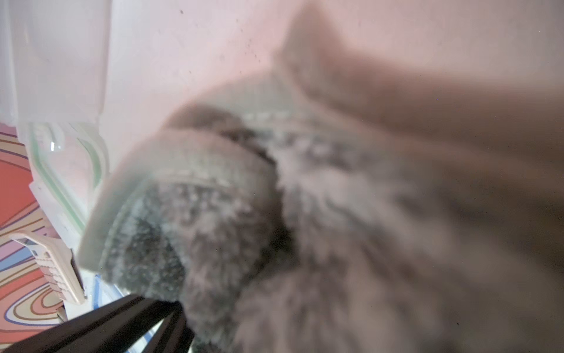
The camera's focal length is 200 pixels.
1. How far away from the viewer does the spot at (137, 41) sit in inches?
approx. 6.3 in
2. Tell me how far into the scene the spot at (40, 251) sits, measured from the camera. (in inches)
approx. 13.6 in
3. How far away from the viewer does the spot at (50, 158) sit in inches?
approx. 12.7 in
4. What depth would a depth sensor at the camera report for the spot at (152, 63) in inches?
approx. 6.1 in
5. Camera distance of the spot at (147, 76) in inches?
approx. 6.3 in
6. Please tell me the depth of the spot at (113, 57) as seen from the camera. (in inches)
approx. 7.2 in
